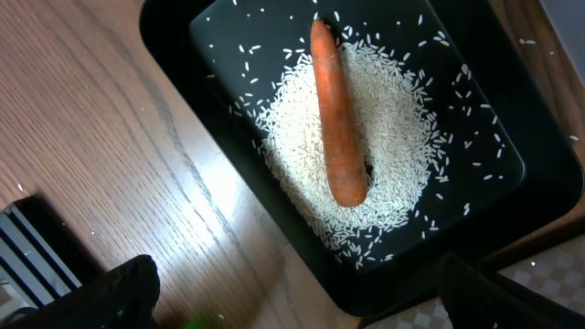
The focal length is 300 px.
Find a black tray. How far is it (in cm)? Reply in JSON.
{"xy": [539, 168], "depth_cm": 21.5}
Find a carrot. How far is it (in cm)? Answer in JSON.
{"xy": [344, 158], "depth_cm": 21.0}
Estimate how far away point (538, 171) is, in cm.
21.6
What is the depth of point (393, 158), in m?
0.231
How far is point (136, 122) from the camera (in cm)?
24.7
